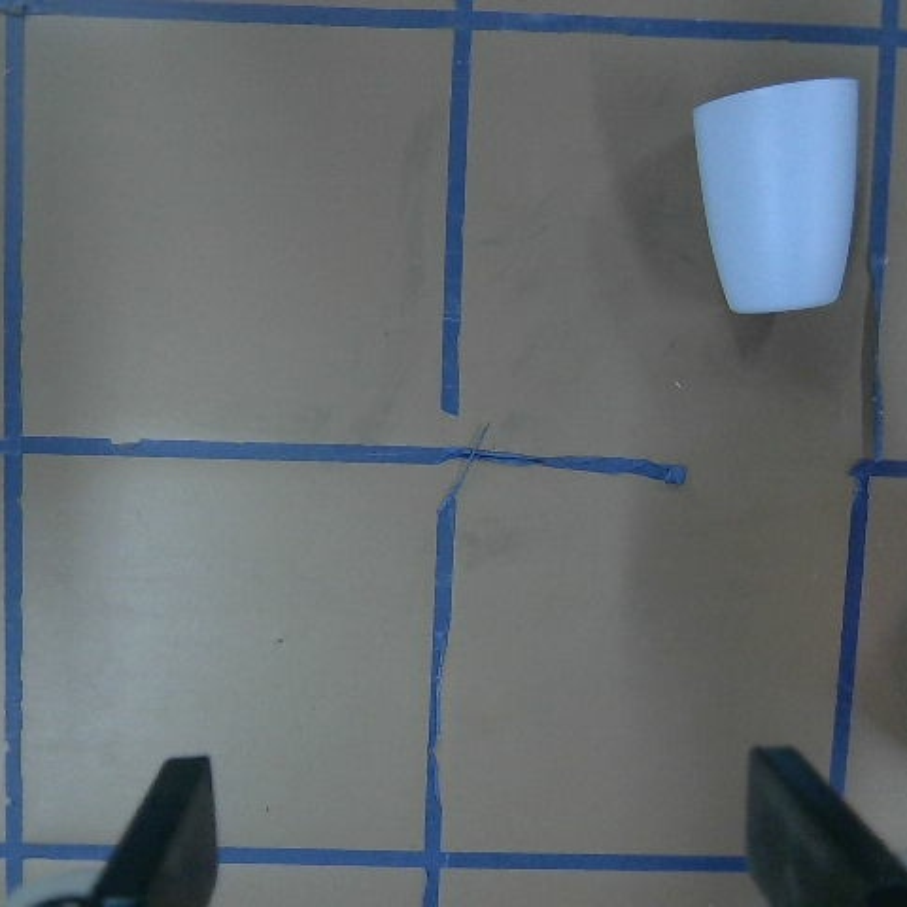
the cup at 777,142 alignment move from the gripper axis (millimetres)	right by 162; up by 180
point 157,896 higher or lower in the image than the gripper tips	lower
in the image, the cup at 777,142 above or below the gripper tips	above
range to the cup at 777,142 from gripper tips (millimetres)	372
